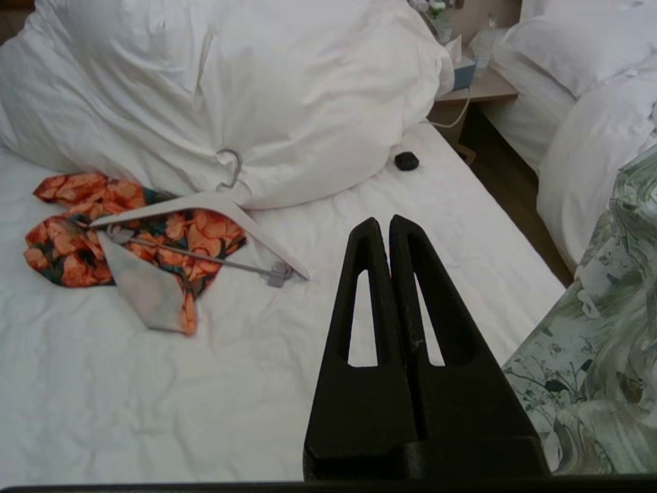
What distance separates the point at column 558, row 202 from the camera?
The point at column 558, row 202 sits about 1.295 m away.
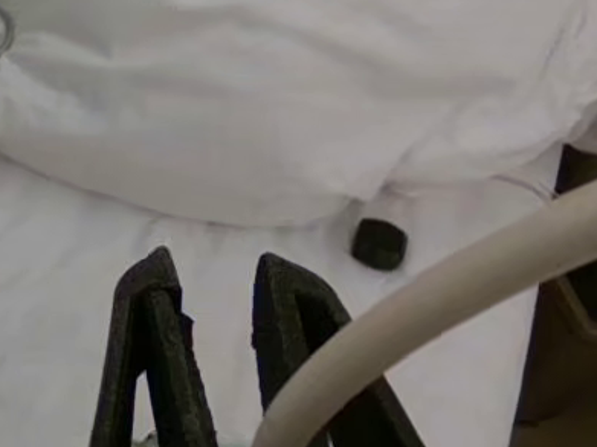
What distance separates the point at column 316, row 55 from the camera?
The point at column 316, row 55 sits about 0.913 m away.
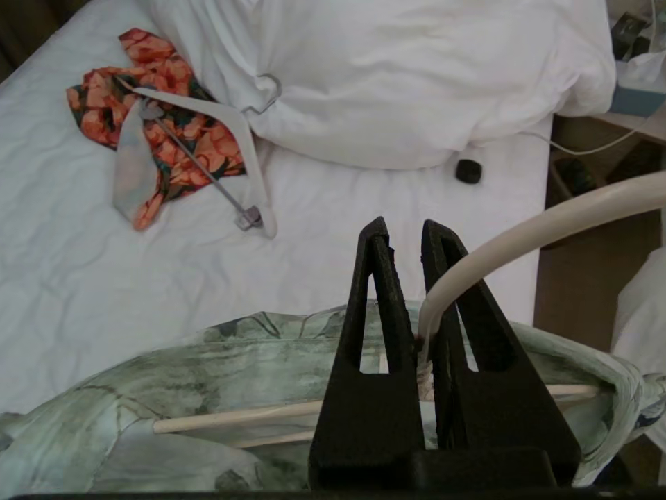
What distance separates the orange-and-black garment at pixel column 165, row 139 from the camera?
The orange-and-black garment at pixel column 165, row 139 sits about 0.923 m away.
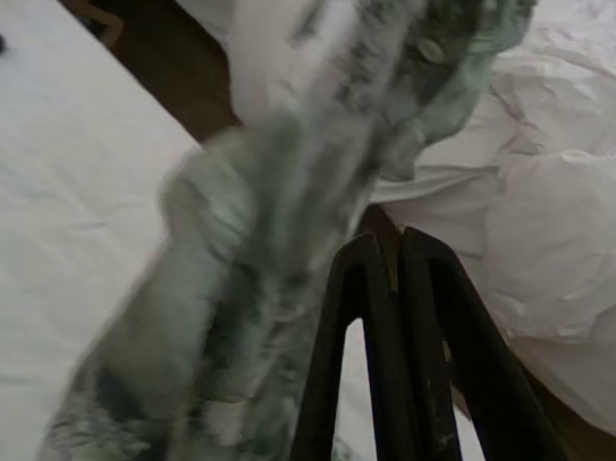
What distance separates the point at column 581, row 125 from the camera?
The point at column 581, row 125 sits about 1.142 m away.
